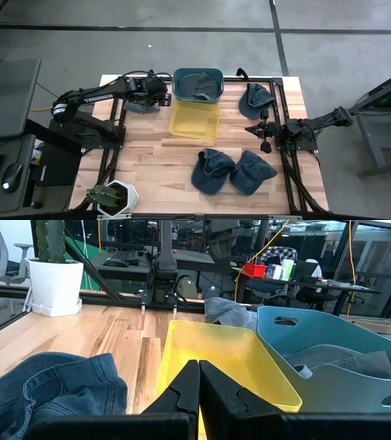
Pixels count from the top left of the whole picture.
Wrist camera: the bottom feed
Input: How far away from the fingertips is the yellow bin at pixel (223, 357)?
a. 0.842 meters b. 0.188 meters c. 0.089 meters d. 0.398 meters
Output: d
